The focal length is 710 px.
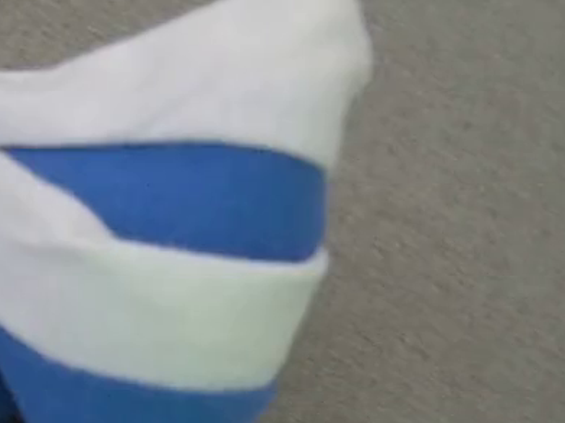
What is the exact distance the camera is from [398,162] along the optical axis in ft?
0.82

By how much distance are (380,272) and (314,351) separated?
1.36 inches

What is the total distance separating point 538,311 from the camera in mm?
248

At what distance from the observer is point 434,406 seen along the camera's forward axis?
0.22 meters

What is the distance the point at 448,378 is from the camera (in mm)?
224

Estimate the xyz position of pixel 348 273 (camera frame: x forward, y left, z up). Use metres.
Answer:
(0.225, -0.019, -0.019)

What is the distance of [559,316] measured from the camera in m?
0.25

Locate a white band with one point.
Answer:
(156, 319)

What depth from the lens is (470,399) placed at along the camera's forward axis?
0.22m

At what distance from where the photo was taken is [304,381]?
20.5 cm

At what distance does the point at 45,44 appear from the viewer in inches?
8.50

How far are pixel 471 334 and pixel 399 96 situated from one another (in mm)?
82

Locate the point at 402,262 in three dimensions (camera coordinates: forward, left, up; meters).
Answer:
(0.234, -0.035, -0.016)

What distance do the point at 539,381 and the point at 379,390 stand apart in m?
0.05
